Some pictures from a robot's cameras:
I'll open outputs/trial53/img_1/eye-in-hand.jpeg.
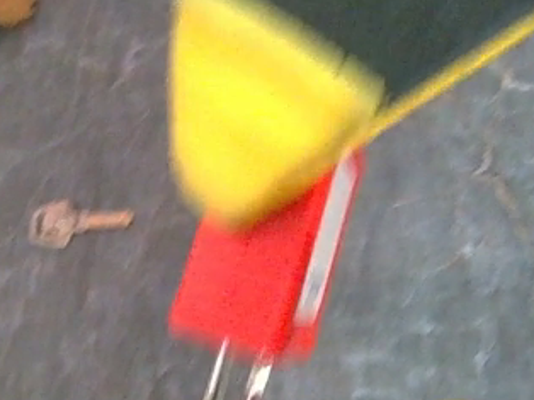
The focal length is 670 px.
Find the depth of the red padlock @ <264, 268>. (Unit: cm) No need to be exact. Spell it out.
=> eleven centimetres
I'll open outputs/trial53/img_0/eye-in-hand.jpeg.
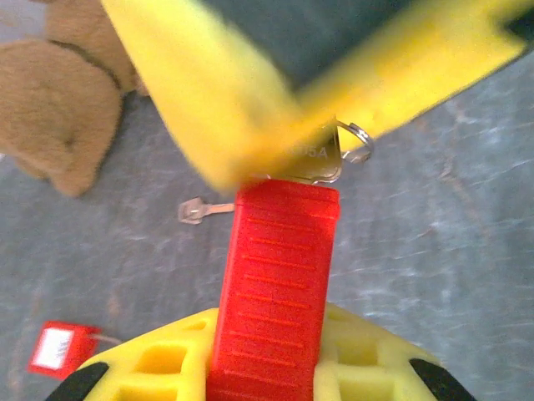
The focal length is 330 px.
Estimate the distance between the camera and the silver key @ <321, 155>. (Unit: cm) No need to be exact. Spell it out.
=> nine centimetres
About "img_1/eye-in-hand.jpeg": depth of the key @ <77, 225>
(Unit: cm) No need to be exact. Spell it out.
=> thirty-two centimetres
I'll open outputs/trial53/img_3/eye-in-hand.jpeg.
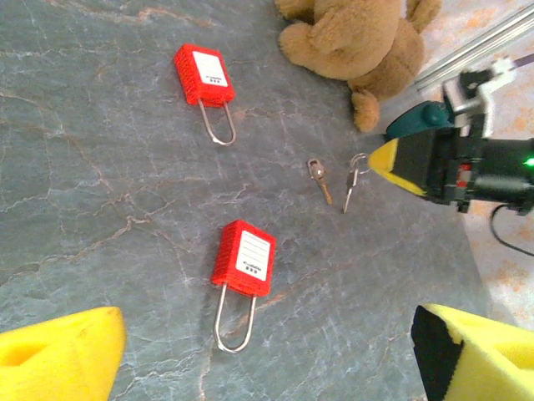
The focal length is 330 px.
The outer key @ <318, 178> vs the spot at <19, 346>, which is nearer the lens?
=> the spot at <19, 346>
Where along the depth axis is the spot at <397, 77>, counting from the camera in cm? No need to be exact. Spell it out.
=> forty-six centimetres
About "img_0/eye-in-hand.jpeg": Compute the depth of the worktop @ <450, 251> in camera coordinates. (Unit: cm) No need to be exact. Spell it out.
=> twenty centimetres
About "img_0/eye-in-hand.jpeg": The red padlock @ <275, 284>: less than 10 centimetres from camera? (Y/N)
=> Y
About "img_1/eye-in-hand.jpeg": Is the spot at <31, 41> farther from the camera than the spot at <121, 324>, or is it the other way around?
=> the spot at <31, 41>
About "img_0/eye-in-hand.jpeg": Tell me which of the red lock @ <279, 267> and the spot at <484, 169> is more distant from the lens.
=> the spot at <484, 169>
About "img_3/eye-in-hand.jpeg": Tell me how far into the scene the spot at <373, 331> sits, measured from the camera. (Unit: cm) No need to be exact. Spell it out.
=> thirty-three centimetres
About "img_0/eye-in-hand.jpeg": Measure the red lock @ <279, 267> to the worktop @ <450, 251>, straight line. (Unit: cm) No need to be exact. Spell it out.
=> eighteen centimetres
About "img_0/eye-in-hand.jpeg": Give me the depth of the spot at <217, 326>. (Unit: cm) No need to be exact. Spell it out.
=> six centimetres
